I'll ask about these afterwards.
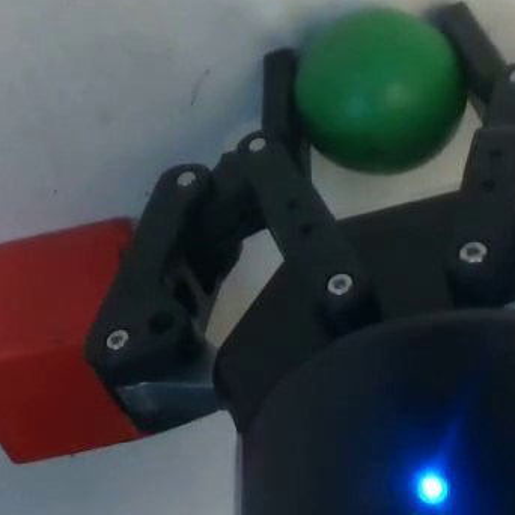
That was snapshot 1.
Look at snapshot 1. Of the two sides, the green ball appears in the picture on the right.
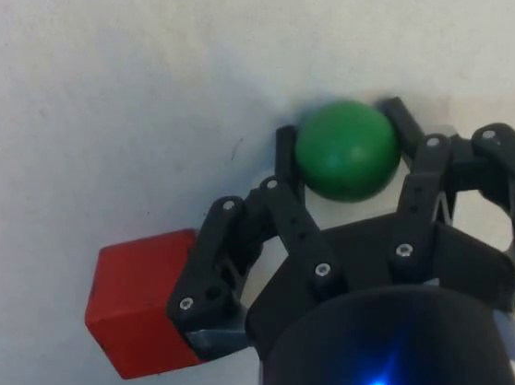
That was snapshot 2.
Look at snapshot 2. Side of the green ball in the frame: right.
